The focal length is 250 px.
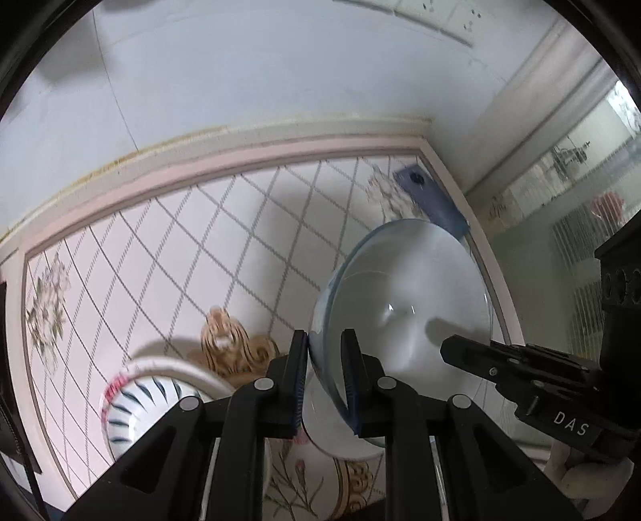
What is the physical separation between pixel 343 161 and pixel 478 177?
31.6 cm

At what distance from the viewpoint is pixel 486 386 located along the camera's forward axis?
31.1 centimetres

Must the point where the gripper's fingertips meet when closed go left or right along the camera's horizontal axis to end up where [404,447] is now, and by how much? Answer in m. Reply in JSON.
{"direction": "right", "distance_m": 0.022}

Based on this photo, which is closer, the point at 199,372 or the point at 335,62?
the point at 199,372

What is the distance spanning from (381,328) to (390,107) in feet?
1.372

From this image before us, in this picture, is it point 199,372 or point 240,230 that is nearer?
point 199,372

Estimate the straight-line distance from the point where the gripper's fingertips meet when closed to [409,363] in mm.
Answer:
82

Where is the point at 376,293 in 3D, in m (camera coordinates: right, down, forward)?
(0.035, 0.015, 0.159)

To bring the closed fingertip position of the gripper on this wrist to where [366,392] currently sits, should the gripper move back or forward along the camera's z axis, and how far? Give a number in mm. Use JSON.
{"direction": "back", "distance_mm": 56}

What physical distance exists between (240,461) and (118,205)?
418 millimetres

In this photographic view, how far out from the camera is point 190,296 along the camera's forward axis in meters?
0.273

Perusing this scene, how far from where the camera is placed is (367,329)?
0.161 m

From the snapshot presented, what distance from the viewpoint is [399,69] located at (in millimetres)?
286

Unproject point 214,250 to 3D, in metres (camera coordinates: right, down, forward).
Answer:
(-0.140, -0.028, 0.298)

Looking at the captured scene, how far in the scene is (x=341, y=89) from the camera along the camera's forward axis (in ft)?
1.020

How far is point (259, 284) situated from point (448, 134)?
505mm

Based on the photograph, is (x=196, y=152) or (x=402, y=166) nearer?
(x=196, y=152)

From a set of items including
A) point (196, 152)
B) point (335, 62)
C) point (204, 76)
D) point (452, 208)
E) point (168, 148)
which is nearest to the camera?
point (204, 76)

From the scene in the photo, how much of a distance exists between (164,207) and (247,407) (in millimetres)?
345

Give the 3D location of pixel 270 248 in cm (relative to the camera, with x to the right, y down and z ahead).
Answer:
(-6.8, -3.0, 31.4)

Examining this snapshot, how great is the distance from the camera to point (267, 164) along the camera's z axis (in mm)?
355

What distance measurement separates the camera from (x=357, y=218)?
0.354 meters

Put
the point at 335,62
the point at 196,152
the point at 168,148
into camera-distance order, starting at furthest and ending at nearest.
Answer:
the point at 196,152 → the point at 168,148 → the point at 335,62

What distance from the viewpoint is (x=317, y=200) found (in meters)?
0.351

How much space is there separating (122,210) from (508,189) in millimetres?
737

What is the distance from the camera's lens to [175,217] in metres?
0.299

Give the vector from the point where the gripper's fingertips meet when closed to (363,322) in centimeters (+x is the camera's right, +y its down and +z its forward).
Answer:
(2.7, -0.1, 2.9)
